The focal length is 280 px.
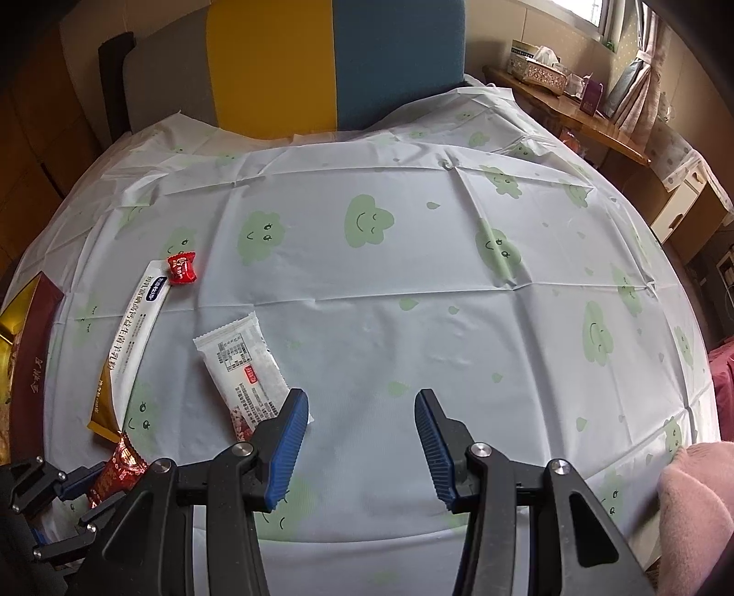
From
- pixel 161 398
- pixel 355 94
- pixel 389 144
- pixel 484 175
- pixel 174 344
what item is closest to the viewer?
pixel 161 398

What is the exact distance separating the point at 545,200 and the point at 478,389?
260 mm

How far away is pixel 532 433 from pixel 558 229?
22.3 centimetres

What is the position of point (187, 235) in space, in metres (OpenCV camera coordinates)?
(-0.177, -0.087, 0.240)

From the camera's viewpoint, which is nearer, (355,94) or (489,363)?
(489,363)

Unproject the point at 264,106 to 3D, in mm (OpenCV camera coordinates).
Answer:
(-279, -621, 609)

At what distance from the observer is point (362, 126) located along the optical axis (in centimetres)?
68.5

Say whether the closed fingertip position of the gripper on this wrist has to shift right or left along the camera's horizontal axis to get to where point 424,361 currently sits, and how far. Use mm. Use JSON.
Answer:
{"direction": "right", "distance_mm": 41}

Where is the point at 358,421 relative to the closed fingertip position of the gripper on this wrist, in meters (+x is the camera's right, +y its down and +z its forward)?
(-0.003, 0.025, 0.034)

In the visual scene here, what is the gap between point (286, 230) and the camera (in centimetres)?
23.9

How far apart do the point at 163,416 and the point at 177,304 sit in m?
0.10

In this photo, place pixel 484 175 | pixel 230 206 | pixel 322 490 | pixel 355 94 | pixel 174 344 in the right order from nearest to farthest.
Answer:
1. pixel 322 490
2. pixel 174 344
3. pixel 230 206
4. pixel 484 175
5. pixel 355 94

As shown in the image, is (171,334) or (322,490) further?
(171,334)

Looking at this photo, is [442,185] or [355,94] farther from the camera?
[355,94]

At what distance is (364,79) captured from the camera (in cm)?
56.7

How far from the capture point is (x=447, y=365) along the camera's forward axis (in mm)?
181

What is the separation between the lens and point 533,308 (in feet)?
0.66

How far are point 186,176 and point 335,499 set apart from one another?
401 mm

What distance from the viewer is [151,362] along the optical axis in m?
0.18

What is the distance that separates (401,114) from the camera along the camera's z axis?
618 millimetres

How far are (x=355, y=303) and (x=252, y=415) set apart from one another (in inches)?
4.12

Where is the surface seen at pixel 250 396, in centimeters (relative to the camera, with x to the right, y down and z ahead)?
(-6.7, 4.7, 15.9)

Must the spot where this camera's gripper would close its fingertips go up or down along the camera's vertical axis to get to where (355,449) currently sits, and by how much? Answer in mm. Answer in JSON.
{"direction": "down", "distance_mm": 41}

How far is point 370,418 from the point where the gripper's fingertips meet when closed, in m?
0.04

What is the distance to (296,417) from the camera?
96 millimetres

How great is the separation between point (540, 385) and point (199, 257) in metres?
0.30

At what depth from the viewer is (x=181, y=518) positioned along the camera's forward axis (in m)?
0.05
